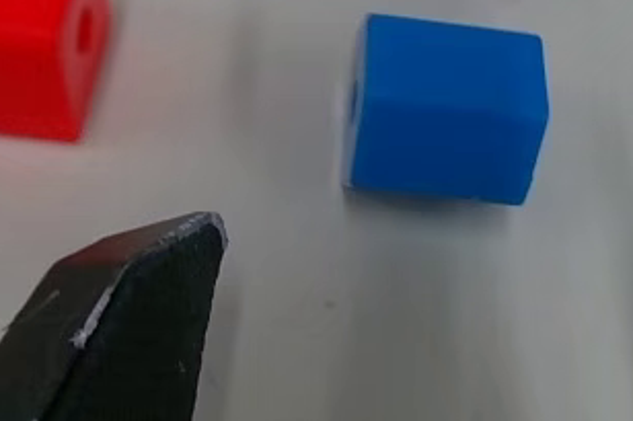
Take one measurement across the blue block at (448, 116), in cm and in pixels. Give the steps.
Actual size ~ 3.0 cm
Edges: (438, 197), (460, 24)
Apparent size = sqrt((460 - 438)**2 + (197 - 24)**2) = 174 px
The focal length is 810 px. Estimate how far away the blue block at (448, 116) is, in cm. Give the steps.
Distance from the camera = focal length * actual size / apparent size = 810 * 3.0 / 174 = 14.0 cm
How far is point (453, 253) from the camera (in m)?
0.145
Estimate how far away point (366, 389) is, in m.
0.128
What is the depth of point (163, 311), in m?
0.081
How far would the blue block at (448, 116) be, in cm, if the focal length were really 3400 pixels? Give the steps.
Distance from the camera = focal length * actual size / apparent size = 3400 * 3.0 / 174 = 58.6 cm
